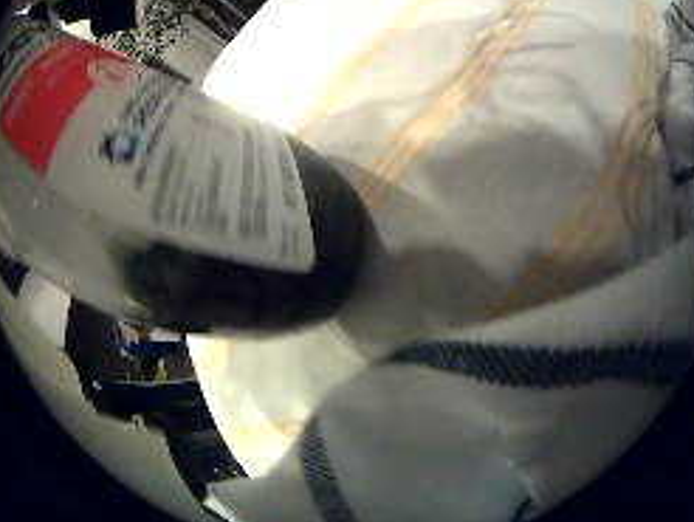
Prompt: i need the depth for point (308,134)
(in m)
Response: Measured from the camera, point (308,134) is 0.099 m away.

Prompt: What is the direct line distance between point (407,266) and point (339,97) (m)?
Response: The segment joining point (407,266) and point (339,97) has a length of 0.091 m.

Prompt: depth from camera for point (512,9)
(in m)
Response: The camera sees point (512,9) at a depth of 0.030 m.

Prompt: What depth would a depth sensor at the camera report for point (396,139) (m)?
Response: The distance from the camera to point (396,139) is 0.070 m.

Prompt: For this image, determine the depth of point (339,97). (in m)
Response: From where the picture was taken, point (339,97) is about 0.088 m away.

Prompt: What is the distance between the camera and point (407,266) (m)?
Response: Looking through the camera, point (407,266) is about 0.068 m away.

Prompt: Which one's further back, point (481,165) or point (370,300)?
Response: Given point (481,165) and point (370,300), the farther one from the lens is point (370,300).

